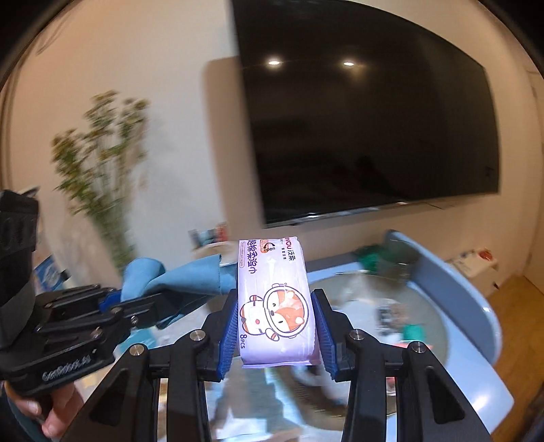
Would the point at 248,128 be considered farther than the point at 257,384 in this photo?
Yes

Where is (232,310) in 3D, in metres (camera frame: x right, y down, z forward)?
(-0.020, 0.034, 0.095)

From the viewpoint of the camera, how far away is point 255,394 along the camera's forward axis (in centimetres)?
20.0

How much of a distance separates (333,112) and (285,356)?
0.406 m

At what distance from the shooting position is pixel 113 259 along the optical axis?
1.411 feet

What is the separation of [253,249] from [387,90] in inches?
18.40

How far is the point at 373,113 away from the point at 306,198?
241mm

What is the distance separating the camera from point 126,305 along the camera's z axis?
9.7cm

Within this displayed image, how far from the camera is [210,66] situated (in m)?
0.341

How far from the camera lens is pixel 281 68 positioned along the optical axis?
0.297 metres

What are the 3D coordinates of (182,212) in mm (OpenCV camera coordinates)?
(-223, -67, 479)

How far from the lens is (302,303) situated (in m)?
0.103

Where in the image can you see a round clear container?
(396, 261)

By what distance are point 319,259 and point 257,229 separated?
19.1 cm

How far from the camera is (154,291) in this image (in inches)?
4.63

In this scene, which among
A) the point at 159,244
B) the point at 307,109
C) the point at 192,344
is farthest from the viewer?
the point at 159,244

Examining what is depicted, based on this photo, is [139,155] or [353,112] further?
[139,155]

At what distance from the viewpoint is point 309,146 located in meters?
0.361

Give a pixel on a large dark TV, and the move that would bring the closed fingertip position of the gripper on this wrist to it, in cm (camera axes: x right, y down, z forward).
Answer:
[367,129], offset (19.1, -26.3, 22.6)
